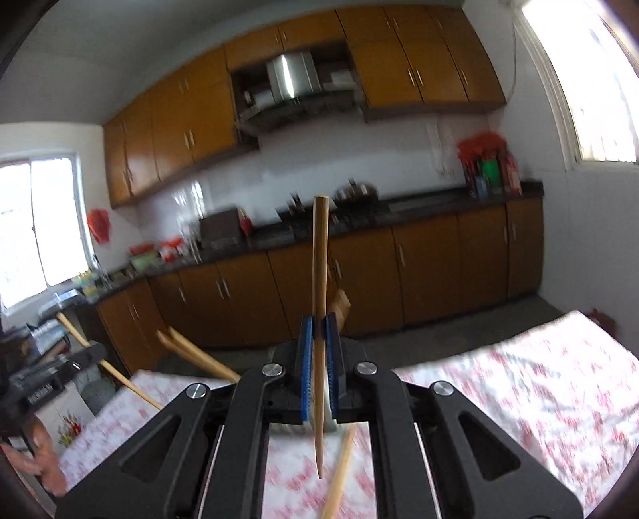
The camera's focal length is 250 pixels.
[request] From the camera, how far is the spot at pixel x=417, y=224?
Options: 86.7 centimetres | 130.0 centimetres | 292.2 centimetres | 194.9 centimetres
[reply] 130.0 centimetres
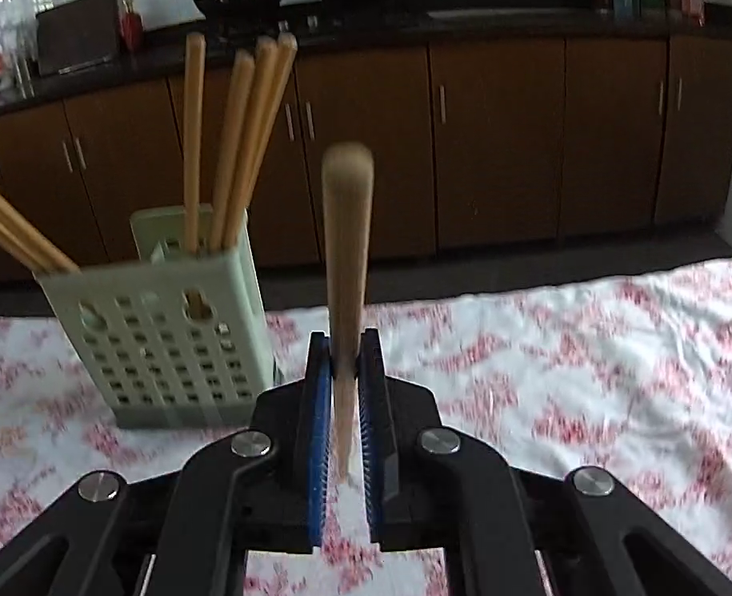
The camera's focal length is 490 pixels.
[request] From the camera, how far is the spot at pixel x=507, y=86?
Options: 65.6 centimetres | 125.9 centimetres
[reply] 125.9 centimetres
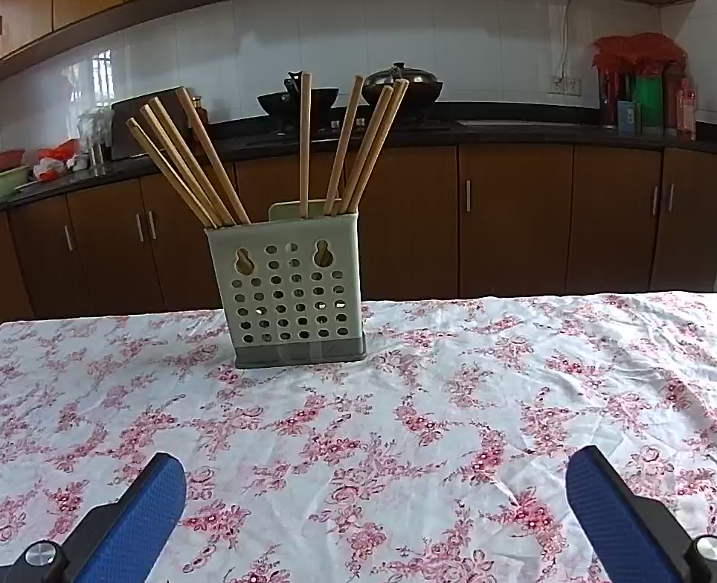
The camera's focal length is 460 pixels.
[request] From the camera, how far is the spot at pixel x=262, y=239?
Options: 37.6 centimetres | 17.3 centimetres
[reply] 37.6 centimetres
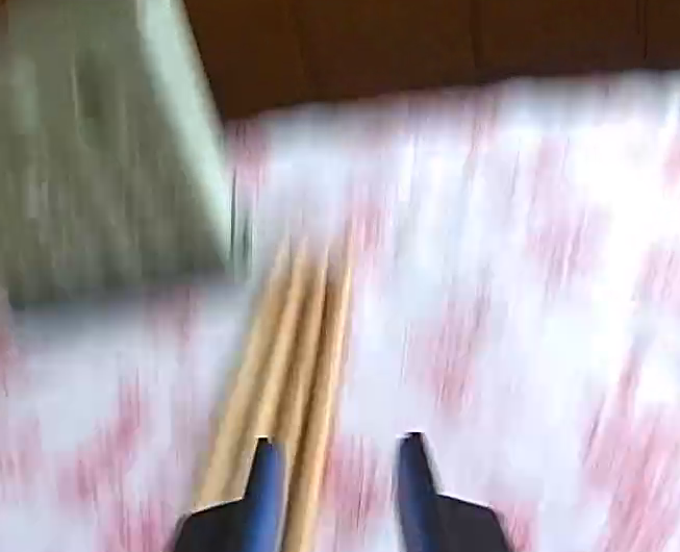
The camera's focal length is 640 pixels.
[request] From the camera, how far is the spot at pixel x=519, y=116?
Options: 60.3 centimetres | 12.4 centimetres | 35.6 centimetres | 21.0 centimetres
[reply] 35.6 centimetres
